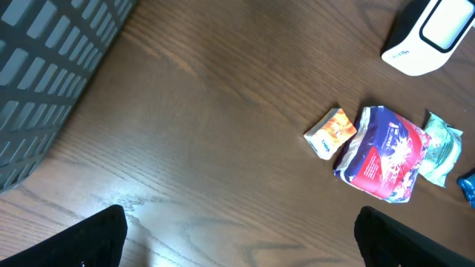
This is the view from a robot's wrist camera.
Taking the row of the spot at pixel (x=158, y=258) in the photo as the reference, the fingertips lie above it.
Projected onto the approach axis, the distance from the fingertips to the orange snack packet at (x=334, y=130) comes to 10.9 inches.
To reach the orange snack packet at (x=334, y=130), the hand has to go right.
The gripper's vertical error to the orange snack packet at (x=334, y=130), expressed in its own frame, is 3.6 inches down.
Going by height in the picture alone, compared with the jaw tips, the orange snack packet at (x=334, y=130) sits higher.
